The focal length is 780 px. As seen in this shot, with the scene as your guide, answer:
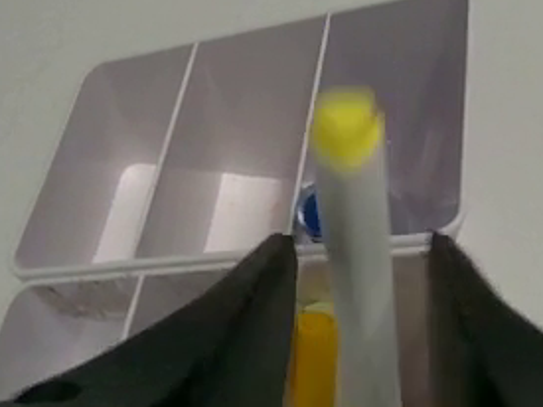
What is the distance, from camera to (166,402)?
7.5cm

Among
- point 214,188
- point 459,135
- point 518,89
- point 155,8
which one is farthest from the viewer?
point 155,8

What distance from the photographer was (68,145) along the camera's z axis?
1.027 ft

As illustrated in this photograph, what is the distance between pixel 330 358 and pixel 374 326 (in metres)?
0.064

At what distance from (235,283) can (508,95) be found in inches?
12.04

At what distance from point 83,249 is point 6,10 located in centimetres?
16.6

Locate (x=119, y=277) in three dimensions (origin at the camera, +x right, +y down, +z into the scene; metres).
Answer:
(-0.046, 0.023, 0.251)

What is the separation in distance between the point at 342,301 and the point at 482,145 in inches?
9.51

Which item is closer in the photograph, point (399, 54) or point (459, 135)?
point (459, 135)

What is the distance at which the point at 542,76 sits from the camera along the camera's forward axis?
39.4cm

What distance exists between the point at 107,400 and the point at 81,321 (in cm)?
22.2

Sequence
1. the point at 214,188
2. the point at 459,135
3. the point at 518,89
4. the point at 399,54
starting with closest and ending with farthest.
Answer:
the point at 459,135 < the point at 399,54 < the point at 214,188 < the point at 518,89

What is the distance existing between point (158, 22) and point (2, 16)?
82 millimetres

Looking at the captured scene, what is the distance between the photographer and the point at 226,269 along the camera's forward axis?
23.4 cm

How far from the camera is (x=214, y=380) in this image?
8.3cm

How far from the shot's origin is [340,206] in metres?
0.135

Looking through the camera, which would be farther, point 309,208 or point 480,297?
point 309,208

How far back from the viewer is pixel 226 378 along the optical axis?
85 mm

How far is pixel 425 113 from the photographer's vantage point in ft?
0.983

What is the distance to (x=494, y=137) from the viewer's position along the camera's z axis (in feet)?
1.233

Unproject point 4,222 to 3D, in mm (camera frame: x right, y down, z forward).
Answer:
(-117, 8, 369)

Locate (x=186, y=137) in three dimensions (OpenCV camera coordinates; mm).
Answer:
(-31, -25, 300)

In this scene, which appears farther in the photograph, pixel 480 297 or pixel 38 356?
pixel 38 356
